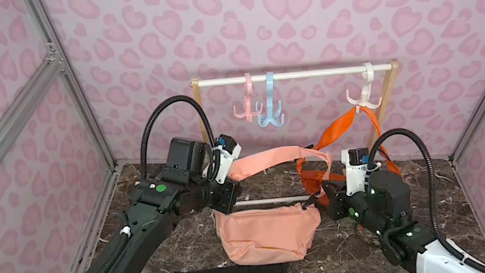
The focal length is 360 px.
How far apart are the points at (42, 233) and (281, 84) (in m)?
0.76
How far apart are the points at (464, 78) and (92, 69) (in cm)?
105.3
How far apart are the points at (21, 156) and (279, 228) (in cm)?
64.5
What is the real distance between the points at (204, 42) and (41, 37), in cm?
39.8
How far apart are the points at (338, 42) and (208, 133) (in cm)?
50.4
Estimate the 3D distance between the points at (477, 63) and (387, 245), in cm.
70.1
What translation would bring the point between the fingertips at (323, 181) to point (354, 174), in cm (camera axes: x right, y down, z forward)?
4.5, -1.1, -10.3
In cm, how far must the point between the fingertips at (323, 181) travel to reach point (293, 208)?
16.5
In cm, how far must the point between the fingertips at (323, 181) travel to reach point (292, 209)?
16.6
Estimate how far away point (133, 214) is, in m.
0.53
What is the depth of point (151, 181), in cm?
57.6
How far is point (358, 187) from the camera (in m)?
0.74
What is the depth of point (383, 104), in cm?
84.9
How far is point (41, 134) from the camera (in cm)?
92.4
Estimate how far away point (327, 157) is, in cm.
77.4
